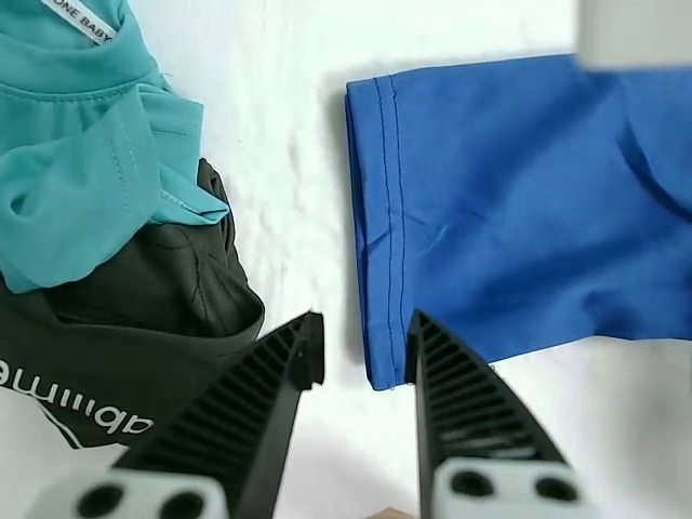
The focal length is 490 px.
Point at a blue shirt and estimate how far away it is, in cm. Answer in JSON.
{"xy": [508, 217], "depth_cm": 24.5}
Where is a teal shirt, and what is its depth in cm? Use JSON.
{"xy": [87, 163], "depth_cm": 18.5}
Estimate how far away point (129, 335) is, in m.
0.210
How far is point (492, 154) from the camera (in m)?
0.240
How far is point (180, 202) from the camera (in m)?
0.217
